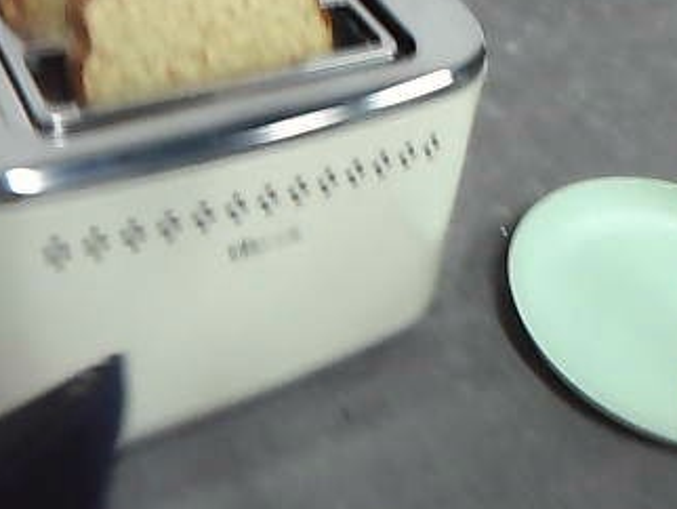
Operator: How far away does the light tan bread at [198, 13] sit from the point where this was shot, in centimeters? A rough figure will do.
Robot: 36 cm
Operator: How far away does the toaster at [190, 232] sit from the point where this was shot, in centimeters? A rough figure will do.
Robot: 37 cm
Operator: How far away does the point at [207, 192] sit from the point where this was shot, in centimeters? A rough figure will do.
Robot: 36 cm
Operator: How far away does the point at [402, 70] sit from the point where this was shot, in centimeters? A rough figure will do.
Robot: 38 cm
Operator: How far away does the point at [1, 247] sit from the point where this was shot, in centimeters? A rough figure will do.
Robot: 34 cm
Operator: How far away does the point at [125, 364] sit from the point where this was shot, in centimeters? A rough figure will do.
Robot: 41 cm
